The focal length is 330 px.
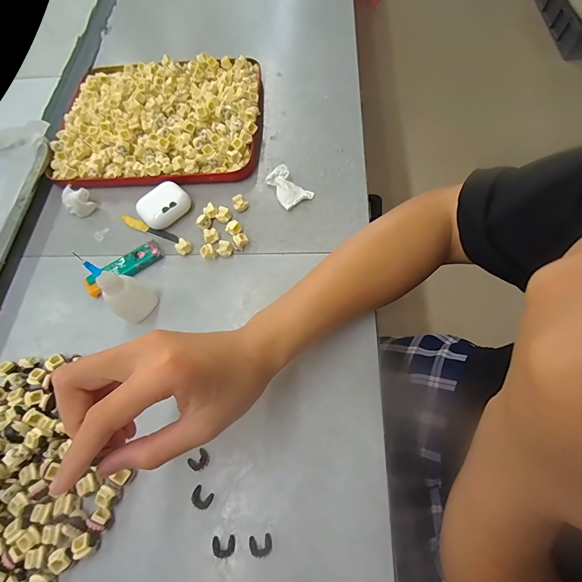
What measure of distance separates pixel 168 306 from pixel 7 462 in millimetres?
168

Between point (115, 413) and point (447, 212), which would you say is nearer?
point (115, 413)

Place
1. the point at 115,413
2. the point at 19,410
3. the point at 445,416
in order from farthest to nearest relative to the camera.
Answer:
the point at 445,416, the point at 19,410, the point at 115,413

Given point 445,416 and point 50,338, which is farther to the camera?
point 445,416

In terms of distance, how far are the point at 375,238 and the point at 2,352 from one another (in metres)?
0.365

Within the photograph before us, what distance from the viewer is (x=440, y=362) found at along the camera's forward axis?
452 millimetres

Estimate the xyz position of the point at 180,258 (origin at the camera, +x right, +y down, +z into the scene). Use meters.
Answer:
(-0.115, -0.033, 0.346)

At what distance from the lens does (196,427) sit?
19.1cm

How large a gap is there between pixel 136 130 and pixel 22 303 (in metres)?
0.225

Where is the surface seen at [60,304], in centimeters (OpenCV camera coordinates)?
(-23.5, 1.4, 33.9)

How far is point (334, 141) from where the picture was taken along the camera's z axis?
39.0 centimetres

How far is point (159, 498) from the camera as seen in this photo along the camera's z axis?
25.9cm

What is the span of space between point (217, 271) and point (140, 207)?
113mm

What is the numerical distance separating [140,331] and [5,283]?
6.52 inches

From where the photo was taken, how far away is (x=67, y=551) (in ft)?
0.788

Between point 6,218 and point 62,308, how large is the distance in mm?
121

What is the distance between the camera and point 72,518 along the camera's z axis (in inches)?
9.79

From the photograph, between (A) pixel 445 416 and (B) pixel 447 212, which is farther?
(A) pixel 445 416

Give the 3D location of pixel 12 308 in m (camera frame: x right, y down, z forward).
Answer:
(-0.287, 0.018, 0.341)

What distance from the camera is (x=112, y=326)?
1.046 feet

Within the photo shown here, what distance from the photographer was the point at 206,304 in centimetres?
32.6

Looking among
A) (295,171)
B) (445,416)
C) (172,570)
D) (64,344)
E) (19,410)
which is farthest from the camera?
(445,416)

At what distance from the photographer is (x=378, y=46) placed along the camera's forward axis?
5.404ft
